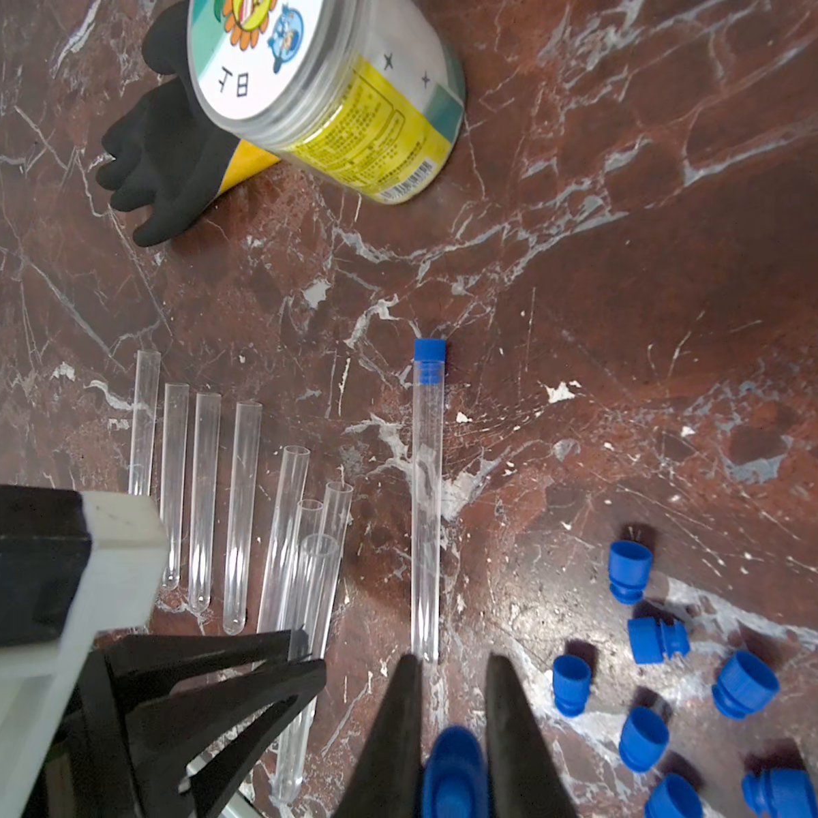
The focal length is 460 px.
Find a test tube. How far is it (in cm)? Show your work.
Location: (208, 401)
Endpoints: (197, 613), (208, 392)
Apparent size = √((208 - 197)² + (613 - 392)²) = 221 px
Actual size ≈ 15.9 cm
Depth = focal length × actual size / apparent size = 460 × 15.9 / 221 = 33.1 cm
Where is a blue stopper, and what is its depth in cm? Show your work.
Location: (745, 688)
Endpoints: (721, 712), (765, 663)
Apparent size = √((765 - 721)² + (712 - 663)²) = 66 px
Actual size ≈ 2.3 cm
Depth = focal length × actual size / apparent size = 460 × 2.3 / 66 = 16.0 cm
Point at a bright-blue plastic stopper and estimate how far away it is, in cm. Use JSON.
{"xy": [776, 791], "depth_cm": 15.8}
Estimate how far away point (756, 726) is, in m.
0.171
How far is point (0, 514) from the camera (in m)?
0.117
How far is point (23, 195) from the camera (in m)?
0.475
